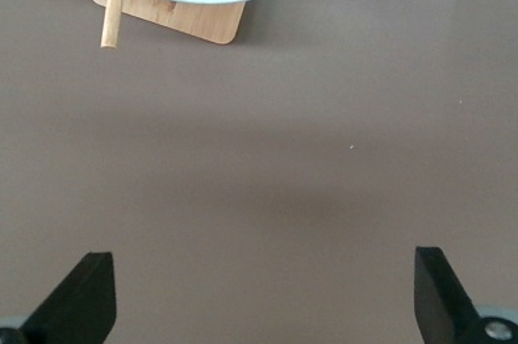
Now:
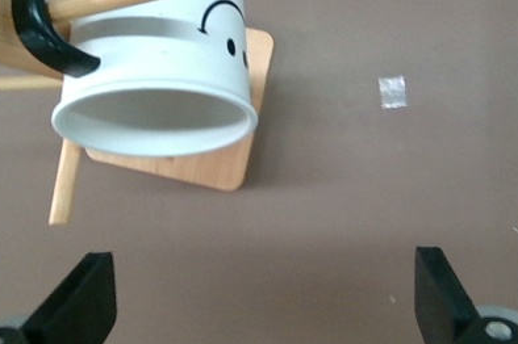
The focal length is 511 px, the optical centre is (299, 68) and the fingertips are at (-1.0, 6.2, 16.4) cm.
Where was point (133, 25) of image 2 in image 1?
out of view
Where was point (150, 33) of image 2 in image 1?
out of view
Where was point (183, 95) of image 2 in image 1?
out of view
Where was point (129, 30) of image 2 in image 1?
out of view
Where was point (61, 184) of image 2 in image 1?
[110, 15]
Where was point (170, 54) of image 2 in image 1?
out of view
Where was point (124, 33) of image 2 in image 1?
out of view
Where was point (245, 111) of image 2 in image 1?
out of view
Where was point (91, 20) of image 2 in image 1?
out of view
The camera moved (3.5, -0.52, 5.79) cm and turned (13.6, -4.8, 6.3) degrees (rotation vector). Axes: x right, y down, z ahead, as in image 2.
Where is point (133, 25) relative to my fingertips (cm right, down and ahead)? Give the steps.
In image 1: out of view, so can't triangulate
Depth: about 22.2 cm
Right of the camera = (x - centre x) * depth / focal length = (133 - 299) * 22.2 / 511 = -7.2 cm
Down from the camera = (y - centre y) * depth / focal length = (25 - 68) * 22.2 / 511 = -1.9 cm
Offset = (right, down, depth) - fingertips = (-7.2, -1.9, 22.2) - (-1.0, 6.2, 16.4) = (-6.2, -8.1, 5.8) cm
Between the fingers? no
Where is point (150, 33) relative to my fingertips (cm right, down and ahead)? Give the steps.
In image 1: out of view, so can't triangulate
Depth: about 22.1 cm
Right of the camera = (x - centre x) * depth / focal length = (150 - 299) * 22.1 / 511 = -6.4 cm
Down from the camera = (y - centre y) * depth / focal length = (33 - 68) * 22.1 / 511 = -1.5 cm
Offset = (right, down, depth) - fingertips = (-6.4, -1.5, 22.1) - (-1.0, 6.2, 16.4) = (-5.4, -7.7, 5.7) cm
Between the fingers? no
